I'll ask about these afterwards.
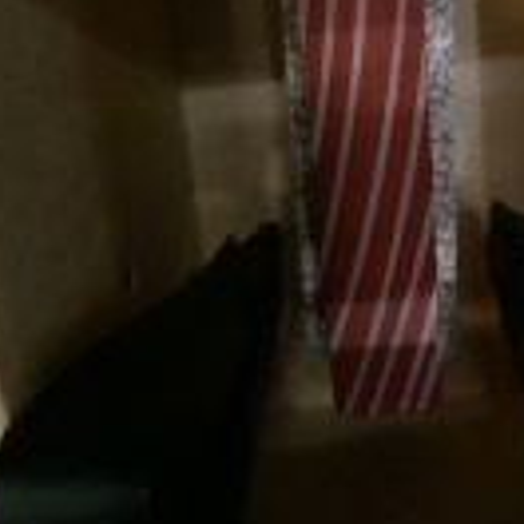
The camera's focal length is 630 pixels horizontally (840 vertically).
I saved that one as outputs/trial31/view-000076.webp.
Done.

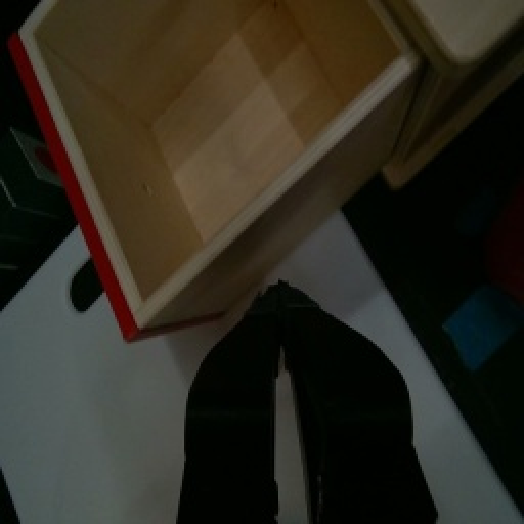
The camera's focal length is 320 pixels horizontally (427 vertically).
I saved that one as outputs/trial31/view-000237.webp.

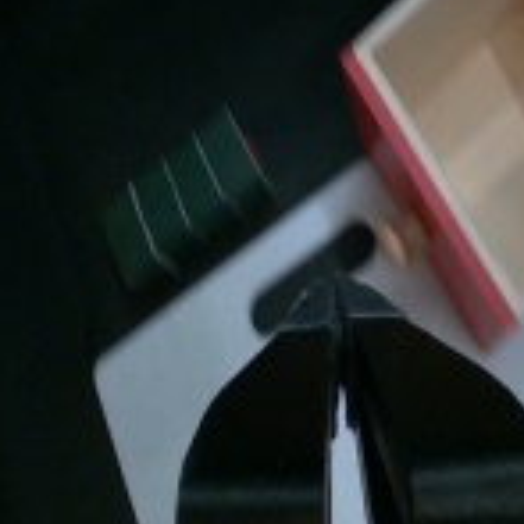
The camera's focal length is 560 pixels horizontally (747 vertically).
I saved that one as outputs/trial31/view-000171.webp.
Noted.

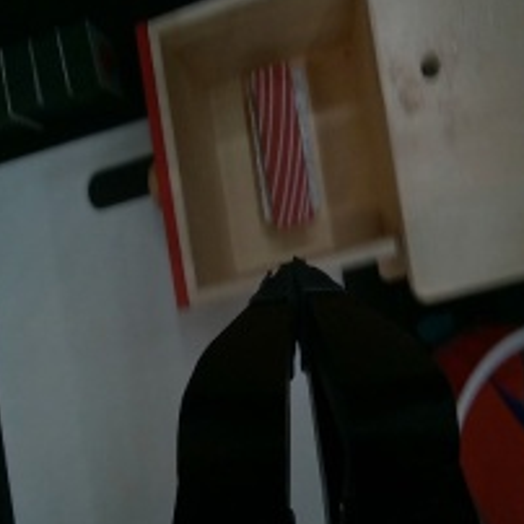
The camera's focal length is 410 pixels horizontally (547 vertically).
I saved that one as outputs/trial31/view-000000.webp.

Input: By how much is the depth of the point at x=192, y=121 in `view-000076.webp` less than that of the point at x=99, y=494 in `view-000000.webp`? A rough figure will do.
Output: 0.16 meters
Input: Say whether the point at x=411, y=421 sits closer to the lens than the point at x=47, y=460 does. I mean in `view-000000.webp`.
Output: Yes
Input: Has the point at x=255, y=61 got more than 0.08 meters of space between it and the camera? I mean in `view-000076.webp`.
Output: Yes
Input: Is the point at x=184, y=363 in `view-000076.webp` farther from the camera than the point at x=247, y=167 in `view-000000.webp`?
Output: No
